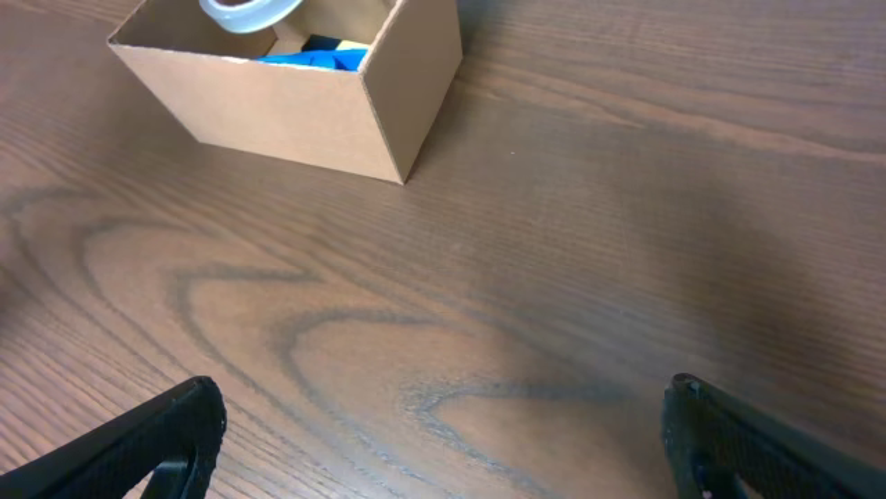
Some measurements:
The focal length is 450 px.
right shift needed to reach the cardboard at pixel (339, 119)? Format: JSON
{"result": false}
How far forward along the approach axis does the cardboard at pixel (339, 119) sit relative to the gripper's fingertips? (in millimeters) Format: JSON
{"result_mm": 212}
